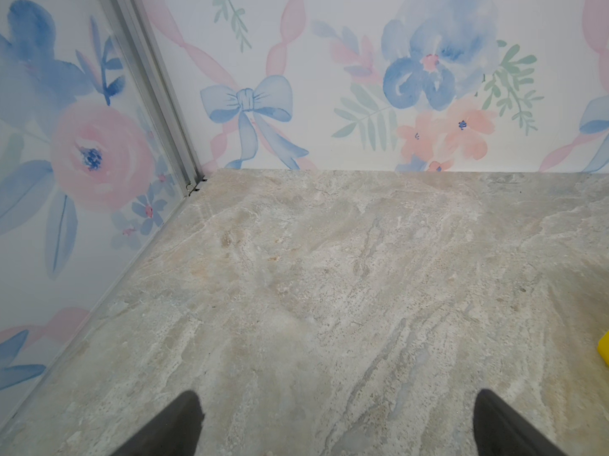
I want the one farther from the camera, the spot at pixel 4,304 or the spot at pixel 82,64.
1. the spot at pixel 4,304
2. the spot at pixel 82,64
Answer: 2
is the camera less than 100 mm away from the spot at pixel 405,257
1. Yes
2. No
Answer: 2
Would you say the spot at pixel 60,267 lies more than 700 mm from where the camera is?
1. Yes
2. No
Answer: 2
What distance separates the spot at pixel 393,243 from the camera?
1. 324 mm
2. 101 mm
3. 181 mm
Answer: 1
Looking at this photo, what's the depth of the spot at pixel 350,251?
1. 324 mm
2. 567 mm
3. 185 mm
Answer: 1
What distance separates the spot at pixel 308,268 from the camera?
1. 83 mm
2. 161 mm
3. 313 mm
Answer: 3
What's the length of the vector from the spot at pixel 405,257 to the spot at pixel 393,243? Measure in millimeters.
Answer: 24 mm
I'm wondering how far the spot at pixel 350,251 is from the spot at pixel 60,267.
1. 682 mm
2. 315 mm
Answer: 2
